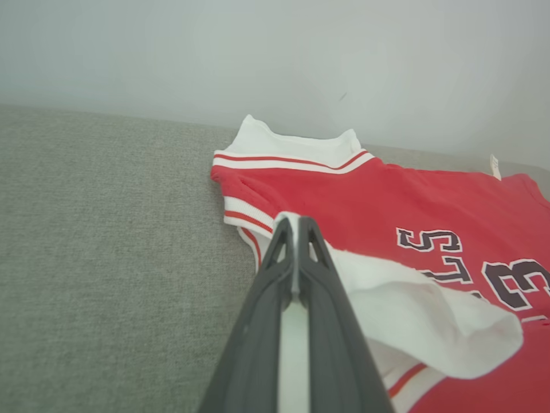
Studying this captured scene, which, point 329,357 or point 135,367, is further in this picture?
point 135,367

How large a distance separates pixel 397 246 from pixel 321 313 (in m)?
0.16

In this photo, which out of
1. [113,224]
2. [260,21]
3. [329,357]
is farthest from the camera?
[260,21]

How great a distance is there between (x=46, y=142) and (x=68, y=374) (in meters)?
0.18

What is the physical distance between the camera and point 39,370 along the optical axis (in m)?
0.11

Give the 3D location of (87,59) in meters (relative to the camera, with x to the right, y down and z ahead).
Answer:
(-0.229, -0.179, 0.348)

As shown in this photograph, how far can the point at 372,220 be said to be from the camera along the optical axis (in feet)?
0.72

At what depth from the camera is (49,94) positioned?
1.189ft

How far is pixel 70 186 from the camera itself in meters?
0.18

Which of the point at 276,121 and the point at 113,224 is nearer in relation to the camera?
the point at 113,224

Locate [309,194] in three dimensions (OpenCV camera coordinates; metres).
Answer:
(0.028, -0.009, 0.223)

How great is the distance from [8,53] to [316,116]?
402 millimetres

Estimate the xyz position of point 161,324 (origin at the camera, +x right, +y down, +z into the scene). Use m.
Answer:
(-0.056, 0.058, 0.134)

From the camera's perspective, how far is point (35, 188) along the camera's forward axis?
17.7 centimetres

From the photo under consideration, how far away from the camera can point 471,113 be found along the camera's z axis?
506mm

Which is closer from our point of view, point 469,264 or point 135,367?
point 135,367

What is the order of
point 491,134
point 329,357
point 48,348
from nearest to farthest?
point 329,357, point 48,348, point 491,134

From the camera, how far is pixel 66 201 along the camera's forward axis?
17.4 cm

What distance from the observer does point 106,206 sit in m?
0.18

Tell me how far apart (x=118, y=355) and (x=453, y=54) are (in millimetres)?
561

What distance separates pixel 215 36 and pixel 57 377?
0.38 m

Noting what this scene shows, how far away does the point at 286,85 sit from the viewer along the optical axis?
0.41 metres

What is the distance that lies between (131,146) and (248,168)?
9.9cm
